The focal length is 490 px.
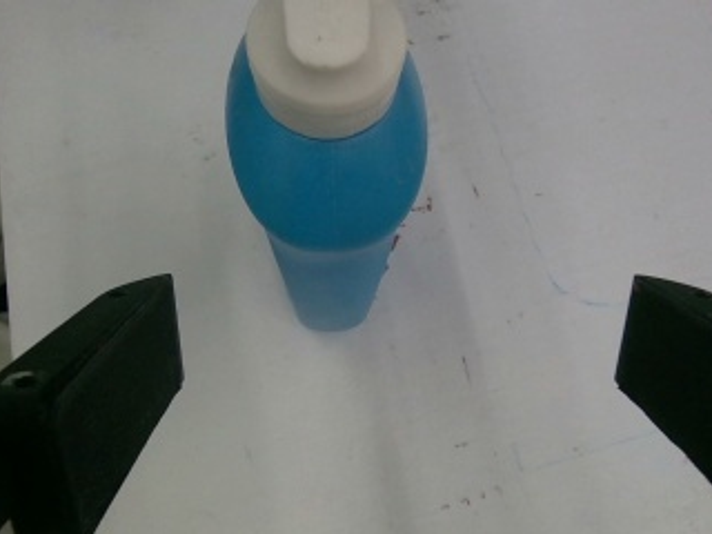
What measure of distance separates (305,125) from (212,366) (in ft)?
0.632

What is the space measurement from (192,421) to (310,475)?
2.67 inches

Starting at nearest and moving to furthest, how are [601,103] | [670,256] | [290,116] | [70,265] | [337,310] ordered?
[290,116] < [337,310] < [70,265] < [670,256] < [601,103]

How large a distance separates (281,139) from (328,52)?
27 millimetres

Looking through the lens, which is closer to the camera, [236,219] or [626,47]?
[236,219]

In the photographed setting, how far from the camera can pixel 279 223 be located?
119 mm

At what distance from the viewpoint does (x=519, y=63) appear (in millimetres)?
321

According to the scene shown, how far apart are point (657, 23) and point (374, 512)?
1.210 feet

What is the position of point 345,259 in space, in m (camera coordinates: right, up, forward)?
(-0.003, 0.002, 0.130)

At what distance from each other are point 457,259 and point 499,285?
0.094ft

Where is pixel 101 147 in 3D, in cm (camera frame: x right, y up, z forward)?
(-15.4, 7.2, 29.0)

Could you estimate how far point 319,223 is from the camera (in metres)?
0.117

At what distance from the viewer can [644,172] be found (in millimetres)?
305

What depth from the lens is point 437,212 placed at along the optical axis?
29.0cm

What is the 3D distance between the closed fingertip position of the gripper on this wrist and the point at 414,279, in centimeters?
16.9

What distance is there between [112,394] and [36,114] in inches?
11.65

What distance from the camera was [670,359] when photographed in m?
0.083

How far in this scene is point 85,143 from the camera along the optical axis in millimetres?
290

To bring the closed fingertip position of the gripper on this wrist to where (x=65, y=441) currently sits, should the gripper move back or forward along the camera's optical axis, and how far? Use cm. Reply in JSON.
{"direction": "back", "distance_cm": 5.2}

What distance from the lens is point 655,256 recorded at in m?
0.291

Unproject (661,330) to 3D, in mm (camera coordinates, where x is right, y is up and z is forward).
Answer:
(53, -11, 84)

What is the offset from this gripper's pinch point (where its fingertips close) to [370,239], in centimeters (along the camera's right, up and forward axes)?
(-0.4, 1.3, 1.1)

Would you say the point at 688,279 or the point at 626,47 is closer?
the point at 688,279

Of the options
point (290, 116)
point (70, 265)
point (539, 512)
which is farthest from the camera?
point (70, 265)

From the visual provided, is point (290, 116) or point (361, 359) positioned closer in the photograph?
point (290, 116)

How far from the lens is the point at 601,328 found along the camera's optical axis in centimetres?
27.8

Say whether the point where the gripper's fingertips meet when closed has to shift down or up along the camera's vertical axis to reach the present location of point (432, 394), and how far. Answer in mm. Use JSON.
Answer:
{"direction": "down", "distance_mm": 63}
